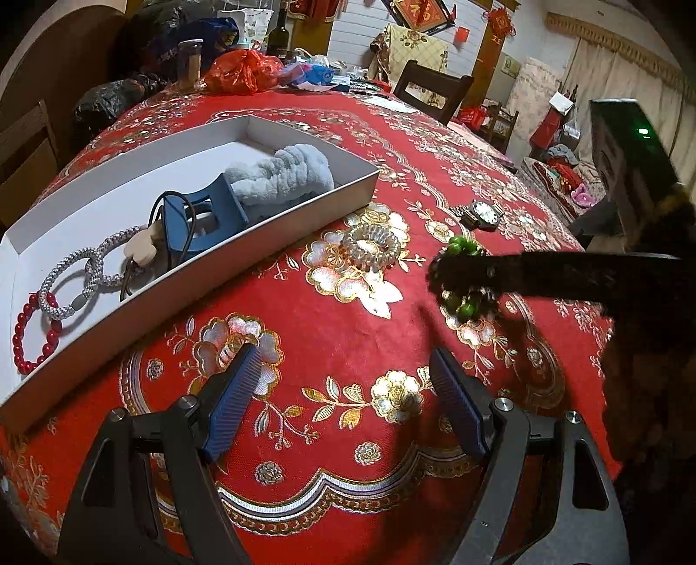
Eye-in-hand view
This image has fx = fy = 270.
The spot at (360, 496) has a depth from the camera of 0.089 m.
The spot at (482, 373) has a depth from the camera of 0.139 m.
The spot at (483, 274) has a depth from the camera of 0.147 m.
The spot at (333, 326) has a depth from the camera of 0.145 m.
